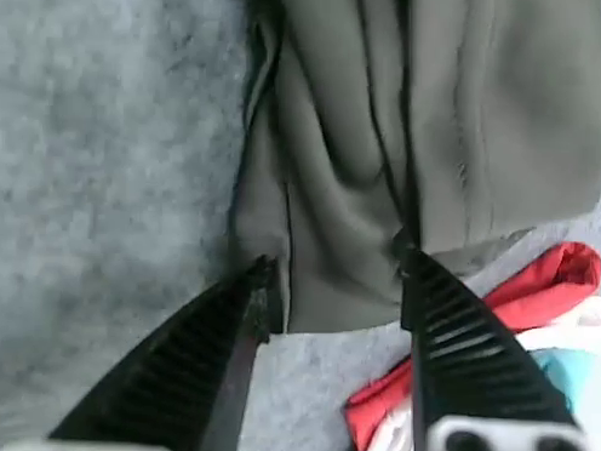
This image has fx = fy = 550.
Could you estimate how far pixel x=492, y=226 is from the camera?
Pixel x=492, y=226 sits about 138 mm away.

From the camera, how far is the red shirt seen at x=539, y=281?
The red shirt seen at x=539, y=281 sits about 291 mm away.

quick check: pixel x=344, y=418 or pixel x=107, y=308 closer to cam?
Pixel x=107, y=308 is nearer.

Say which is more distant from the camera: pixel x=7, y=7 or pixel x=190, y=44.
Probably pixel x=190, y=44.

